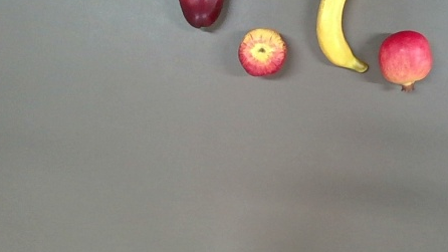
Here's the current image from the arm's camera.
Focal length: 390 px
**Question:** Does the apple at pixel (262,47) measure less than 0.2 meters from side to side?
Options: Yes | No
**Answer:** Yes

**Question:** How far is the apple at pixel (262,47) from where the picture was taken?
Options: 0.922 meters | 0.334 meters | 0.555 meters
**Answer:** 0.555 meters

**Question:** Work out how far the banana at pixel (331,40) is from the apple at pixel (262,47).
Options: 0.105 meters | 0.362 meters | 0.056 meters | 0.194 meters
**Answer:** 0.105 meters

**Question:** How wide do my fingers need to spread to hold the pomegranate at pixel (406,52)?
Options: 0.076 meters | 0.161 meters | 0.235 meters | 0.111 meters
**Answer:** 0.076 meters

**Question:** Estimate the distance between the camera and the pomegranate at pixel (406,52).
Options: 0.541 meters | 1.135 meters | 0.258 meters
**Answer:** 0.541 meters

